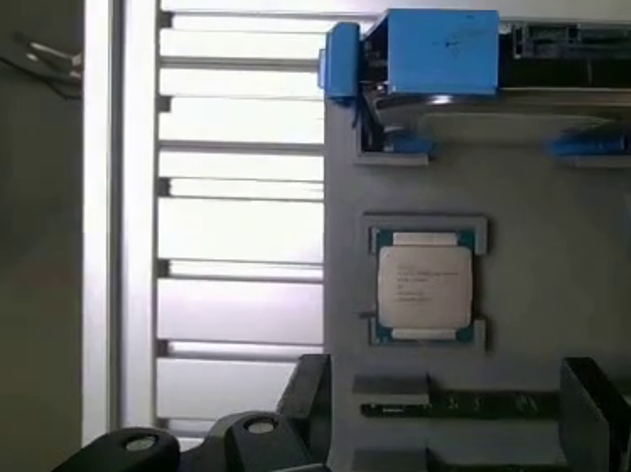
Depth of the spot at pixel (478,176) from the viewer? 302 millimetres
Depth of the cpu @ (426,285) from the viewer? 298 millimetres
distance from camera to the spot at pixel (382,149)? 296 millimetres
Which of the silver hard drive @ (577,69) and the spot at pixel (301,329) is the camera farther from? the spot at pixel (301,329)
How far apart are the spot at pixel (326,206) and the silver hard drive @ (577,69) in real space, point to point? 173 millimetres
